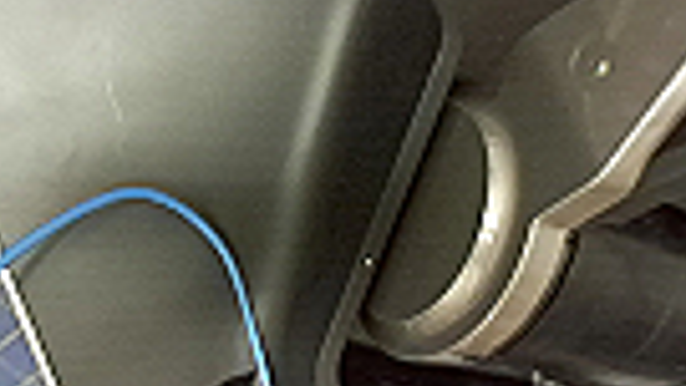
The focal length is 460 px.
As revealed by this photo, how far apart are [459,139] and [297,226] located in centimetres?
8.3

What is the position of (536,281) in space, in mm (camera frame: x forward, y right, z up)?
(157, 66, -30)

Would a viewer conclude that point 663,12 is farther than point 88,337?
No

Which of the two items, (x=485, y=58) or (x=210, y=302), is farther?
(x=485, y=58)

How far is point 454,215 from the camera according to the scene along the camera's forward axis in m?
0.177

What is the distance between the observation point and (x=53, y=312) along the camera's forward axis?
17.8cm

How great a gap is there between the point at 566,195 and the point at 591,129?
2.2cm

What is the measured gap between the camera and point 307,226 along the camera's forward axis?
216 mm

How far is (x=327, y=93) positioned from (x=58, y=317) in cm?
15.2

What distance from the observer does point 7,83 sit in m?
0.167

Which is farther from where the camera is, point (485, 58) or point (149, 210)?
point (485, 58)

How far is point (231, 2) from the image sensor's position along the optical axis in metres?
0.199

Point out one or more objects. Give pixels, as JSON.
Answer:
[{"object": "blue cable", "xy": [226, 261]}]

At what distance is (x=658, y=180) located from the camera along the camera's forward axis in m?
0.141

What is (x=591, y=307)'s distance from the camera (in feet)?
0.562

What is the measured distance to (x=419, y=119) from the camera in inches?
7.65

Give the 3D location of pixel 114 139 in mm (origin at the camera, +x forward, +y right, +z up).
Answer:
(184, -94, 22)
